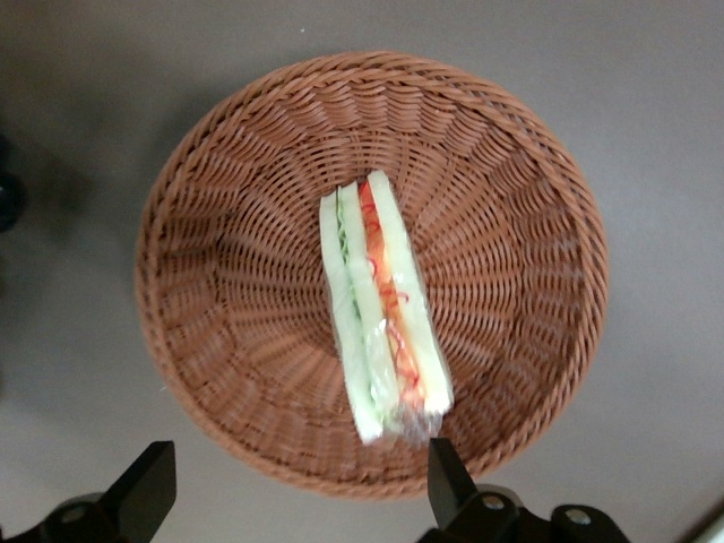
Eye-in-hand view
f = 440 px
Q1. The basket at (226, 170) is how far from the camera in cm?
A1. around 27.2 cm

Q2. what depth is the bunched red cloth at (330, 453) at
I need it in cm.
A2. no bunched red cloth in view

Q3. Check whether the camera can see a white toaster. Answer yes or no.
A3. no

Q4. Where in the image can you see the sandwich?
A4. (382, 307)

